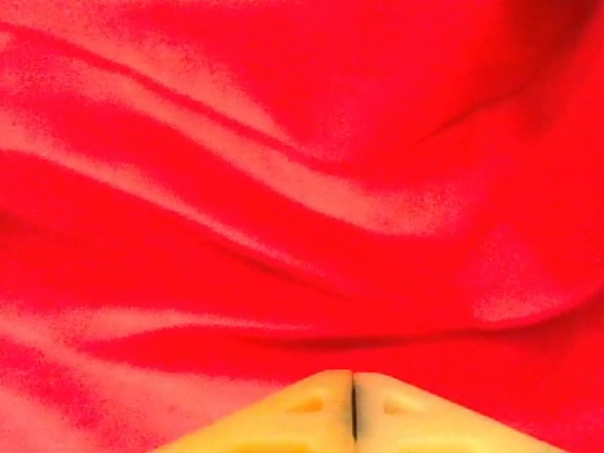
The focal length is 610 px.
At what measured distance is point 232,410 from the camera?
167mm

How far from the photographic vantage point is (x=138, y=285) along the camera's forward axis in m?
0.159

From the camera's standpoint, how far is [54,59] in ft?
0.461

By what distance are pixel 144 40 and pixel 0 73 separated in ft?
0.134

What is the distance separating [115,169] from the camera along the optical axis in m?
0.142

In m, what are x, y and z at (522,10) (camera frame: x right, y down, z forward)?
(0.039, -0.038, 0.102)

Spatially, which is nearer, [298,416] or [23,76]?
[298,416]

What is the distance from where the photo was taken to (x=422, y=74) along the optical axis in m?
0.111

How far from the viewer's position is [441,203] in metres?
0.122

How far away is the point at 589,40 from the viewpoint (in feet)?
0.335

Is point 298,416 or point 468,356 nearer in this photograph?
point 298,416

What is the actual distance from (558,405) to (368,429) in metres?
0.080

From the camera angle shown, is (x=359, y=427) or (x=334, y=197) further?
(x=334, y=197)

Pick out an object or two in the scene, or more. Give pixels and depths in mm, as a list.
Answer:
- shirt (320, 36): 118 mm

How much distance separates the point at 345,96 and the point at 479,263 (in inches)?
1.77

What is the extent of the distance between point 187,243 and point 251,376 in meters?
0.039

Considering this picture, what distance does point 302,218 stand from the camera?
0.134 metres

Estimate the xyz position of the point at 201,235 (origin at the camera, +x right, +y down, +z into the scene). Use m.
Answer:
(-0.023, 0.002, 0.144)
